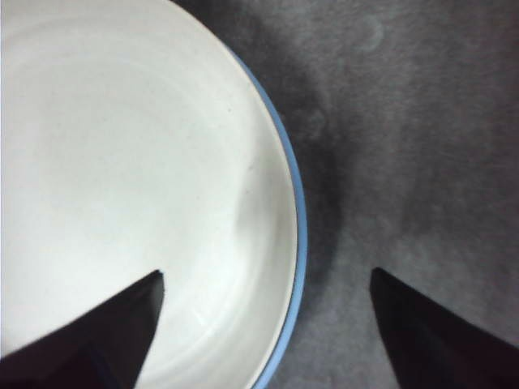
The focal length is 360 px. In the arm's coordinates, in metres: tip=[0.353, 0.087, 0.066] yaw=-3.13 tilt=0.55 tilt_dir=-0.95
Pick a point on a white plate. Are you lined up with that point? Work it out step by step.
White plate: at (148, 160)
Where the gripper would land: (283, 274)
Error right in the image ≈ -0.070 m
Error up in the image ≈ 0.049 m
Image right, in the arm's axes = (cos(yaw), sin(yaw)) = (cos(-3.13), sin(-3.13)) = (-1.000, -0.012)
Image up, in the arm's axes = (-sin(yaw), cos(yaw)) = (0.012, -1.000)
Move = error right × image right + error up × image up = -0.070 × (-1.000, -0.012) + 0.049 × (0.012, -1.000) = (0.071, -0.048) m
Goal = tip + move = (0.353, 0.087) + (0.071, -0.048) = (0.424, 0.039) m
Distance to move = √(0.071² + (-0.048)²) = 0.086 m
Lined up (within 0.02 m)? 0.086 ≥ 0.02, so no
